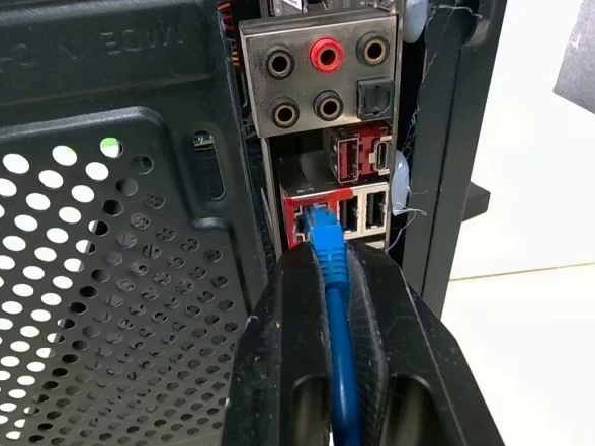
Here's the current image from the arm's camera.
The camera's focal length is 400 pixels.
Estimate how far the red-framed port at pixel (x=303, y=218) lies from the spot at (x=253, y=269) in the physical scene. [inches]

around 0.9 in

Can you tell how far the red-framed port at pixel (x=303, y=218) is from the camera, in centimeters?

around 11.7 cm

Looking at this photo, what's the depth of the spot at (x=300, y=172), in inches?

around 4.7 in

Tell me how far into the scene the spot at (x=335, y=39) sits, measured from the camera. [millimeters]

around 92 mm

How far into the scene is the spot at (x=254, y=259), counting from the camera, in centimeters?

around 12.4 cm

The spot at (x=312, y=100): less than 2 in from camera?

no

